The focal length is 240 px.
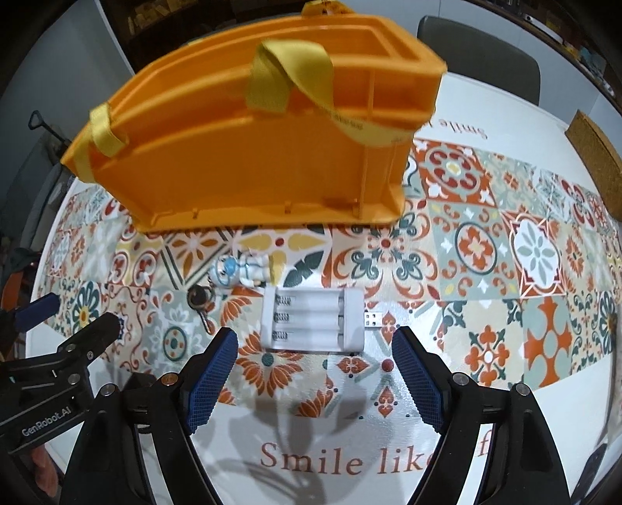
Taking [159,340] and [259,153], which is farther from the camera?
[159,340]

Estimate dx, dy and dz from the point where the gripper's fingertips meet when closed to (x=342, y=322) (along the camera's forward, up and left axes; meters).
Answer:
(0.044, -0.004, -0.019)

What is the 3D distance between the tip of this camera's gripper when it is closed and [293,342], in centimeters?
4.7

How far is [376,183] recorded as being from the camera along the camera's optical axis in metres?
0.166

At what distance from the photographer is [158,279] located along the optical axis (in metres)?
0.210

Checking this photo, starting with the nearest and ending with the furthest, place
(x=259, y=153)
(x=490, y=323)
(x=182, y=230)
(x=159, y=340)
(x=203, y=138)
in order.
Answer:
(x=203, y=138) < (x=259, y=153) < (x=490, y=323) < (x=159, y=340) < (x=182, y=230)

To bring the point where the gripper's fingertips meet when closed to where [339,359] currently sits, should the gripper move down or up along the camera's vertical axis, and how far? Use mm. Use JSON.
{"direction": "down", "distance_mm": 32}

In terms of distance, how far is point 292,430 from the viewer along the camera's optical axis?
152 millimetres

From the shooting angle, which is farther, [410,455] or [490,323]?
[490,323]

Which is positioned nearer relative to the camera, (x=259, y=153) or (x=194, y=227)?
(x=259, y=153)

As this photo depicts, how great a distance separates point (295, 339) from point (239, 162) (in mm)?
132

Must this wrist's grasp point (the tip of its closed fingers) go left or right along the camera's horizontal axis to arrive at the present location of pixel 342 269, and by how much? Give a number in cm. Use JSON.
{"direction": "right", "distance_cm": 2.1}

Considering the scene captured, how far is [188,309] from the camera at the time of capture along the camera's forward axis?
0.641 ft

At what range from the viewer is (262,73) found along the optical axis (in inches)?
2.93

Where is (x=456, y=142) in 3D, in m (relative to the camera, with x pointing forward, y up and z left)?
(0.242, 0.163, -0.184)

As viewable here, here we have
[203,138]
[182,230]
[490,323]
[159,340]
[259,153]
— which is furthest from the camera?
[182,230]

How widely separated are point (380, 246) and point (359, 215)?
0.110ft

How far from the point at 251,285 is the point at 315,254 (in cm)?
5.9

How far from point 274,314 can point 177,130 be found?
14.3cm

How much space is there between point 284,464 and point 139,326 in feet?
0.624

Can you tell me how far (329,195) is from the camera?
188mm

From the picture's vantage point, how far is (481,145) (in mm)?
239

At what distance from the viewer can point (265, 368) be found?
0.563 feet

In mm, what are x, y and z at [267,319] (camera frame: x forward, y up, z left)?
(170, -38, 34)

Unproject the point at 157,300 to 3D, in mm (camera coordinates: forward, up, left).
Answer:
(202, -33, 157)

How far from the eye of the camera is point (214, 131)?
0.366ft

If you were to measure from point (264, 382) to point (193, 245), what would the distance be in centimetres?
14.8
